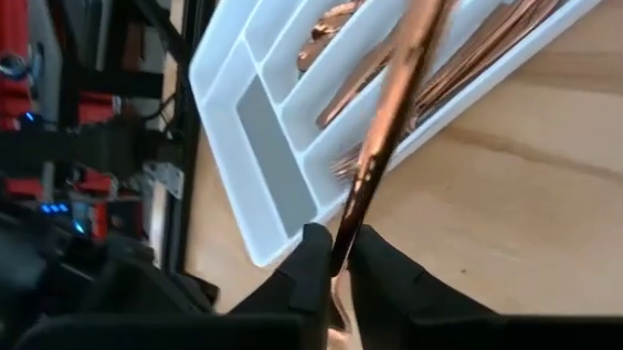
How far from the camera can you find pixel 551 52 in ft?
0.738

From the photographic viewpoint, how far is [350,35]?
0.306 metres

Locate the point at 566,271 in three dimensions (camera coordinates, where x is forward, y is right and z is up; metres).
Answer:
(0.221, 0.160, -0.060)

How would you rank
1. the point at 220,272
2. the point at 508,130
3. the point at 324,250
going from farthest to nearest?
the point at 220,272 → the point at 508,130 → the point at 324,250

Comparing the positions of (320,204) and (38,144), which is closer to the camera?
(320,204)

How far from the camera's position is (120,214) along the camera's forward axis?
325.2 cm

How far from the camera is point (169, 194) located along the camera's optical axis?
2.153 feet

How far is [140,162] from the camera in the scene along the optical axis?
0.560m

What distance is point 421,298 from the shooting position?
61 mm

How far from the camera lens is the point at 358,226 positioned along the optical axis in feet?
0.310

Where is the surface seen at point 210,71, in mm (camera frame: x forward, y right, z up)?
(490, -138, 142)

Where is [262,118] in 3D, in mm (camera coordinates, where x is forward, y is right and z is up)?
(456, -62, 71)

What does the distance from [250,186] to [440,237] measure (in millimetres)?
245

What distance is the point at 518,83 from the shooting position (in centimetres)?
23.9

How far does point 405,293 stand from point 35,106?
1273mm

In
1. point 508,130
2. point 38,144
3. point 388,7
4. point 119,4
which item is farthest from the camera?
point 119,4

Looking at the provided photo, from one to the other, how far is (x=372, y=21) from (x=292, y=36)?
96mm

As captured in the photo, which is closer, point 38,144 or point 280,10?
point 280,10

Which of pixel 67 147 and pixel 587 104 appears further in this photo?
pixel 67 147

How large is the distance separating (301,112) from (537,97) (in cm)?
20.7

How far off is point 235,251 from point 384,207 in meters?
0.277

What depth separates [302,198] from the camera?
401mm

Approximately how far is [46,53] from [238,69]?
78.3 centimetres
